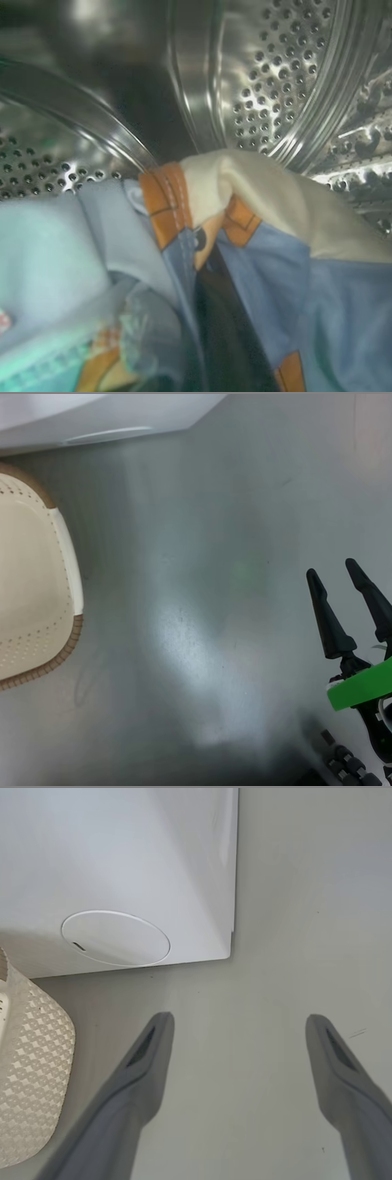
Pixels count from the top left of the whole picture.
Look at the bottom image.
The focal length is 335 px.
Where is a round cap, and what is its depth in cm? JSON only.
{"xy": [115, 937], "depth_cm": 33.1}
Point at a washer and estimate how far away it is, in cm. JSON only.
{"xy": [65, 825], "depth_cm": 21.5}
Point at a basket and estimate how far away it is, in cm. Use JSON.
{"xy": [18, 1042], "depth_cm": 29.9}
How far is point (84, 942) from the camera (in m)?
0.339
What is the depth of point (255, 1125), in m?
0.296
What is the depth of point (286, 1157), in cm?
27.8
